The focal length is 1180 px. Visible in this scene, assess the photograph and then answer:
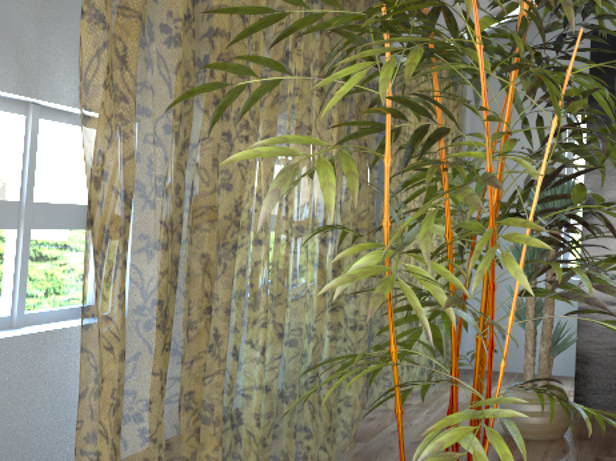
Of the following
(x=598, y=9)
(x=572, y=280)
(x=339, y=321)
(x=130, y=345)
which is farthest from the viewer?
(x=339, y=321)

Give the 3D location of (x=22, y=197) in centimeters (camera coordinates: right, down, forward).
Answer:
(-117, -14, 506)

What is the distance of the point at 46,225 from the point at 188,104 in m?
5.88

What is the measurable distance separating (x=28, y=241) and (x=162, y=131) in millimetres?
2397

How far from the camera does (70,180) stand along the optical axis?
18.0ft

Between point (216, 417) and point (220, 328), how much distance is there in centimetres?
82

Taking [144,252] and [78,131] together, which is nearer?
[78,131]

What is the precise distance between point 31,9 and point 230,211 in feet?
22.2

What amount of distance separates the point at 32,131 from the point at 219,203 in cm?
508

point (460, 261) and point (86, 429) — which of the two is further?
point (86, 429)

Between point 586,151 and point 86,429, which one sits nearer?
point 586,151

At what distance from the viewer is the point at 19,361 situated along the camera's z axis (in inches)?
191

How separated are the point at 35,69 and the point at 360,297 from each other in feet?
27.3

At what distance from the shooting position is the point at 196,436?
36.8ft

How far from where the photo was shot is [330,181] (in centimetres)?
223

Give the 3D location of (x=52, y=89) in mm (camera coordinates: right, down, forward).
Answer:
(-1029, -576, 4943)

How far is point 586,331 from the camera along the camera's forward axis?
7998 millimetres

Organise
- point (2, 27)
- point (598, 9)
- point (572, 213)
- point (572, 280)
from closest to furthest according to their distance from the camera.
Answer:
point (572, 213)
point (598, 9)
point (2, 27)
point (572, 280)

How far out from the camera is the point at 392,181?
15962 millimetres

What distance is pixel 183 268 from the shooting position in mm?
7621

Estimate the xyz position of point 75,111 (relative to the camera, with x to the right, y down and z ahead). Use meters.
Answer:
(-1.01, -0.53, 5.34)

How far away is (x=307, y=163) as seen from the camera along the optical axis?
1196 cm

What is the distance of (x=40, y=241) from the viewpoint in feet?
17.3
